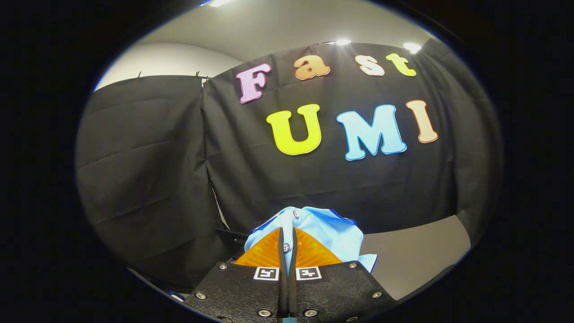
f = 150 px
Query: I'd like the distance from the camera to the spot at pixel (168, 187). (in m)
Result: 0.631 metres
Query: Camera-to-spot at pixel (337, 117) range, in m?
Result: 0.743 metres
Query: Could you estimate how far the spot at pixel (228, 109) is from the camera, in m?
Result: 0.865 metres
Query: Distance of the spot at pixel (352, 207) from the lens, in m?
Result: 0.782 metres
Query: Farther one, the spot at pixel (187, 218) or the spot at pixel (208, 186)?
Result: the spot at pixel (208, 186)
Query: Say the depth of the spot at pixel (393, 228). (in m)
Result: 0.696 metres
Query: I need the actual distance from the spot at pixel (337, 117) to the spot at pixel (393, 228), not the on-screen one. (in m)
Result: 0.865 metres
